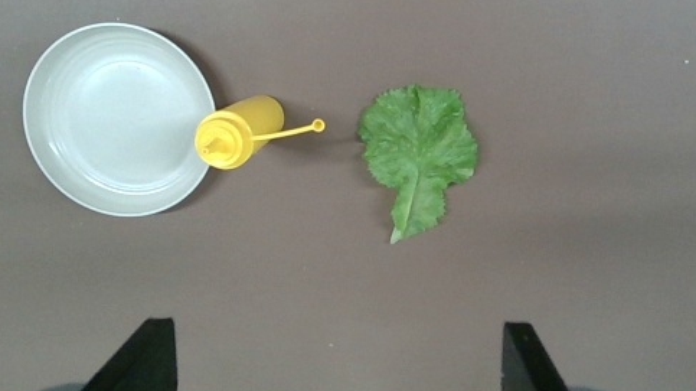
Please say distance from gripper finger tip until the green lettuce leaf at (421, 145). Measure in mm. Return JSON. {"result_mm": 414}
